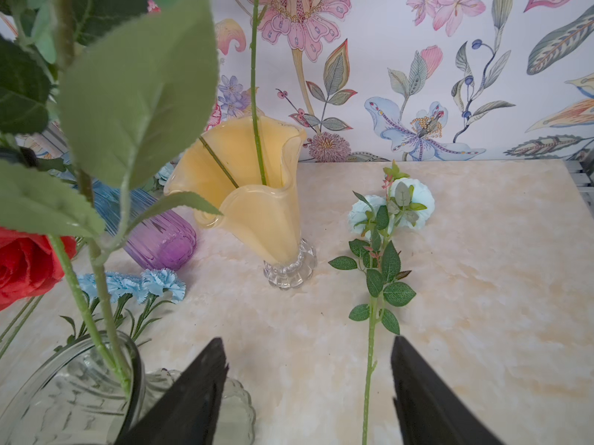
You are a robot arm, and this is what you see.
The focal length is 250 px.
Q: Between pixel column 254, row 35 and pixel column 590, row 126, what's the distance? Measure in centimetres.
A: 54.8 centimetres
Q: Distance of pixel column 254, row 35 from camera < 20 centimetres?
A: No
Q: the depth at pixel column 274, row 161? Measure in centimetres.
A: 30.2 centimetres
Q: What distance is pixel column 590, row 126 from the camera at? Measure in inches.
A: 14.6 inches
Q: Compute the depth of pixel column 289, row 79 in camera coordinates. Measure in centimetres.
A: 42.9 centimetres
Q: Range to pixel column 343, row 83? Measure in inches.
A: 16.3 inches
